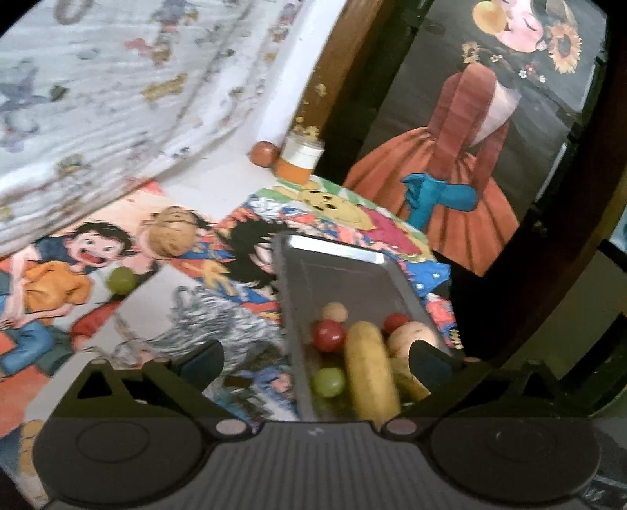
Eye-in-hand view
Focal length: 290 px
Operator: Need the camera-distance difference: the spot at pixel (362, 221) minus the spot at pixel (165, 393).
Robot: 52.3 centimetres
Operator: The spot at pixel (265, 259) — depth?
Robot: 35.0 centimetres
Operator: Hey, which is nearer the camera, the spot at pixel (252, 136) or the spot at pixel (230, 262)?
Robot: The spot at pixel (230, 262)
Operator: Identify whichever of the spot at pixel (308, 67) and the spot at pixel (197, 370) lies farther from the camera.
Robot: The spot at pixel (308, 67)
